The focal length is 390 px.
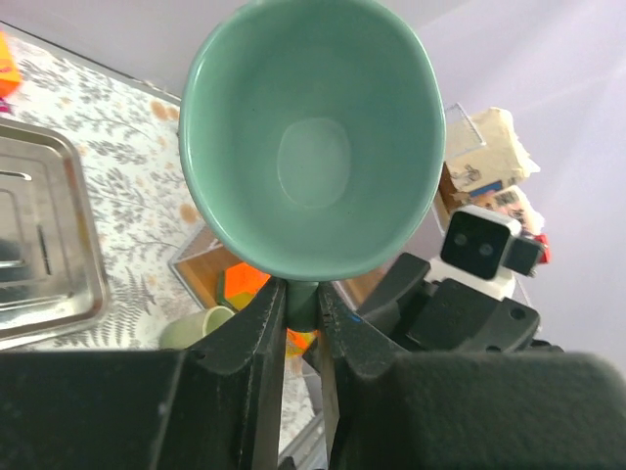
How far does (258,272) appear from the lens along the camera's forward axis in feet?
2.145

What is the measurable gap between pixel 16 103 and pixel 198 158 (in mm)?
493

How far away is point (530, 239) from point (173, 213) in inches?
22.02

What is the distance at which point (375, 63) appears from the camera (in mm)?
131

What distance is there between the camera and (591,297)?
695 millimetres

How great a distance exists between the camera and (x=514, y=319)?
0.213m

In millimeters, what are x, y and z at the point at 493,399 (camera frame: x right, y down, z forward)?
(16, 13, 31)

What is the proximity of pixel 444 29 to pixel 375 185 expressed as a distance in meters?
0.772

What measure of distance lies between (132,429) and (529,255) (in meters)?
0.271

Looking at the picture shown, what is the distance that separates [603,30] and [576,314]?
50.5 centimetres

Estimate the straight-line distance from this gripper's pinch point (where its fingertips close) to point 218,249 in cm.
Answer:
59.3

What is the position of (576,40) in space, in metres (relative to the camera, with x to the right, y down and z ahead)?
(0.485, -0.353, 0.677)

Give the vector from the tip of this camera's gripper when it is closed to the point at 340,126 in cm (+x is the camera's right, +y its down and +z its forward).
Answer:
(1.6, -6.3, 0.6)

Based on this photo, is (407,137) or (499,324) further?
(499,324)

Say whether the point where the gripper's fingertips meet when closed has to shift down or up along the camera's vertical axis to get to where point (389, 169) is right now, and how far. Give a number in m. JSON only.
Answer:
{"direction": "up", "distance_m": 0.044}

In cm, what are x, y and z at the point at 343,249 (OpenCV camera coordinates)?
(1.4, 0.4, 13.9)

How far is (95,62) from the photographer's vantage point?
624 millimetres

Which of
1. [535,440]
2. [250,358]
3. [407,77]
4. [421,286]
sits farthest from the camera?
[421,286]

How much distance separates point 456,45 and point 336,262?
0.789m

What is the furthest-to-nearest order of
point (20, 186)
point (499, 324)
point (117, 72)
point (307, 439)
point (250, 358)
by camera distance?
point (307, 439), point (117, 72), point (20, 186), point (499, 324), point (250, 358)

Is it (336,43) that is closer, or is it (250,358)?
(250,358)

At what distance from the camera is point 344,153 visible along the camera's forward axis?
0.515 feet

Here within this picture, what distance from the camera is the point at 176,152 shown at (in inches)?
28.37

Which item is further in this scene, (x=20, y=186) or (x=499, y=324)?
(x=20, y=186)

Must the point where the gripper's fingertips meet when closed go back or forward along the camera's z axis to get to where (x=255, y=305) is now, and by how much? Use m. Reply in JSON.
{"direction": "back", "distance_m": 0.041}

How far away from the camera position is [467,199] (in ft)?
1.818

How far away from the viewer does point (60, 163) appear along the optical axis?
0.497 meters
